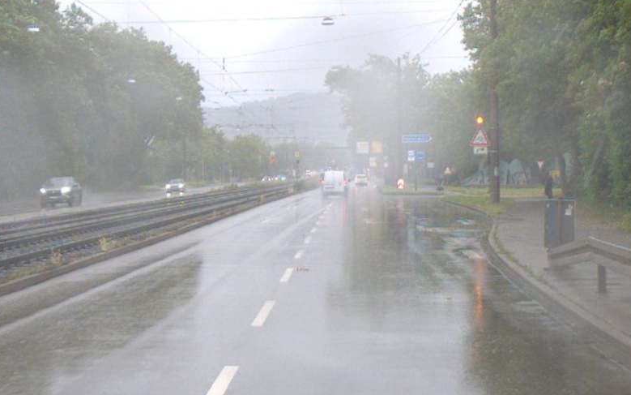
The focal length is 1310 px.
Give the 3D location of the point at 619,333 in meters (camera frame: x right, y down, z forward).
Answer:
(2.96, 1.27, 12.65)

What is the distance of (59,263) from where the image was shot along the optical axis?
21467 millimetres

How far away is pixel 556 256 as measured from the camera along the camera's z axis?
71.0ft

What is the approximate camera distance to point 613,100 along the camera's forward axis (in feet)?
118

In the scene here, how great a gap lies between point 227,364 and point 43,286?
814cm

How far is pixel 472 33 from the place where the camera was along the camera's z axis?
7931 cm

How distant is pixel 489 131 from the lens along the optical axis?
226ft

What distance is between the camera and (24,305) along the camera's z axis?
16.0 metres

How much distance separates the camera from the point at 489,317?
225 ft

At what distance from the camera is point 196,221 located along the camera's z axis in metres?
41.6

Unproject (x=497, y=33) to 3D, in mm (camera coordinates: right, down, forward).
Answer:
(10676, -9144, 76018)

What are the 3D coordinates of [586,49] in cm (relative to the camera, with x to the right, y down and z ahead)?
(979, -508, 4680)

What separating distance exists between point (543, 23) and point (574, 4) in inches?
66.8

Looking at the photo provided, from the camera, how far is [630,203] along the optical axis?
3687 centimetres
